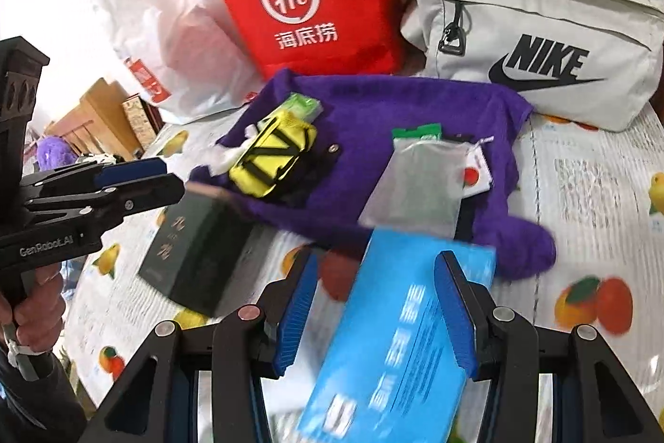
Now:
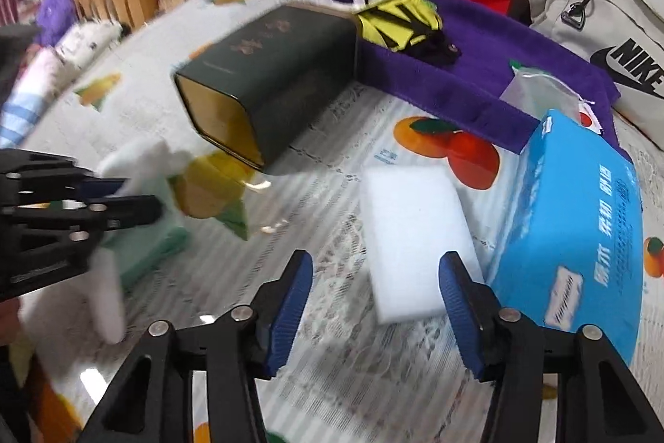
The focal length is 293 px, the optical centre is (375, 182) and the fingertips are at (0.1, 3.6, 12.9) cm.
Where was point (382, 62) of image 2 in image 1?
[259, 214]
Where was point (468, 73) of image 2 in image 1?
[344, 178]
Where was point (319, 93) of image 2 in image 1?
[223, 260]
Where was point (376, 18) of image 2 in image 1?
[258, 155]
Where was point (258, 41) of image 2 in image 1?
[169, 243]
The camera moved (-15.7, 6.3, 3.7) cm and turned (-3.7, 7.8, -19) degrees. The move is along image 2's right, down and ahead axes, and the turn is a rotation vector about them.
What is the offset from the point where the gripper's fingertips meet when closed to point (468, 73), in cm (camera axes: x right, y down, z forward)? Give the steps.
In image 1: (344, 178)
Lens distortion: small
Without the rotation = (344, 178) rotated by (3.7, -7.8, 19) degrees = (310, 142)
Shift in x = 310 - 468 = -158 px
Pixels from centre = 310 - 375 = -65 px
Depth = (focal length × move right - pixels from centre × move ahead) / shift = (293 × (-15.7) - (-65) × 3.7) / (-158) = (-4600.1 - (-240.5)) / (-158) = -4359.6 / (-158) = 27.6 cm
Right of the camera ≈ 9.6 cm
Down from the camera ≈ -11.1 cm
From the fingertips = (right, down, depth) - fingertips = (9.6, -11.1, 27.6) - (0.1, 3.6, 12.9) = (9.5, -14.7, 14.7) cm
Between the fingers? no
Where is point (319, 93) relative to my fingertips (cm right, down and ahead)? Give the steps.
In image 1: (223, 260)
Lens distortion: too large to triangulate
Depth by eye ≈ 19.5 cm
Right of the camera ≈ -3.9 cm
Down from the camera ≈ -6.1 cm
From the fingertips = (right, down, depth) - fingertips = (-3.9, -6.1, 19.5) - (0.1, 3.6, 12.9) = (-4.0, -9.7, 6.6) cm
Between the fingers? no
